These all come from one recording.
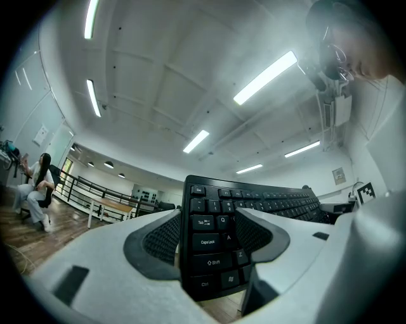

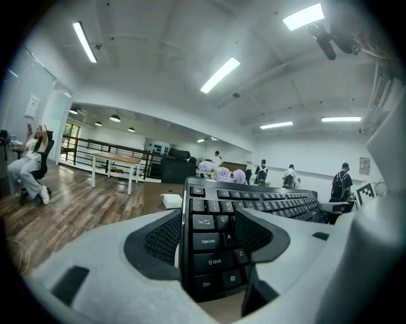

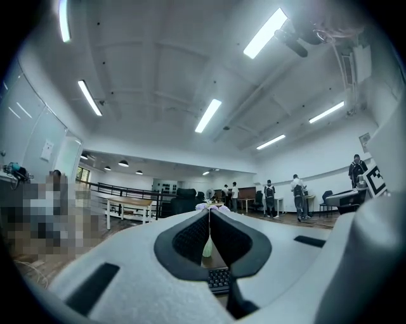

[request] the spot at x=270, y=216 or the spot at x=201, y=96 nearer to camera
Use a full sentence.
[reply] Of the spot at x=270, y=216 and the spot at x=201, y=96, the camera is closer to the spot at x=201, y=96.
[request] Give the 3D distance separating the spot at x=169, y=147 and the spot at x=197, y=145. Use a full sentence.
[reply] Taking depth into account, the spot at x=169, y=147 and the spot at x=197, y=145 are 3.5 feet apart.
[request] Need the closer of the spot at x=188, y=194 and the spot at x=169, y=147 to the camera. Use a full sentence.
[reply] When the spot at x=188, y=194 and the spot at x=169, y=147 are compared by distance to the camera, the closer is the spot at x=188, y=194.
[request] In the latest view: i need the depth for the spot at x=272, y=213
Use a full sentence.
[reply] From where the picture was taken, the spot at x=272, y=213 is about 9.5 feet away.
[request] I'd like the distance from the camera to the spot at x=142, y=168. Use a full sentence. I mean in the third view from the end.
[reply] The image puts the spot at x=142, y=168 at a depth of 9.2 feet.
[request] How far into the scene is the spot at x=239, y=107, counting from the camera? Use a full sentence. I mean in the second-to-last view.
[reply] The distance from the camera to the spot at x=239, y=107 is 10.2 feet.
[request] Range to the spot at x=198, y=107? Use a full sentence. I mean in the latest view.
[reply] In camera coordinates, the spot at x=198, y=107 has a depth of 8.6 feet.
